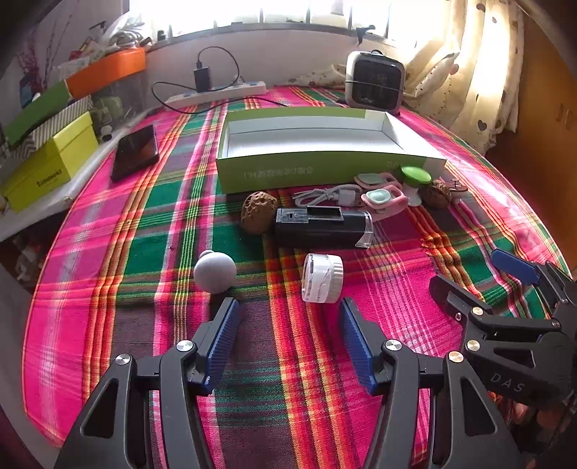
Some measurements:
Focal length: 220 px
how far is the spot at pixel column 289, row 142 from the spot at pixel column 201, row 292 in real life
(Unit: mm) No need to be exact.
205

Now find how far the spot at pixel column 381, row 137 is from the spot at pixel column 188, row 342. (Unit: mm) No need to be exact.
337

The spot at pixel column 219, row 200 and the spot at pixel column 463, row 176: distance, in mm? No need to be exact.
327

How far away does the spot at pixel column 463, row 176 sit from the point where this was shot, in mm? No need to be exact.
240

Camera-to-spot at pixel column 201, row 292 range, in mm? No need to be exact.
130

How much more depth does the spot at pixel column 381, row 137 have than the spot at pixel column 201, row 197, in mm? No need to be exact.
94

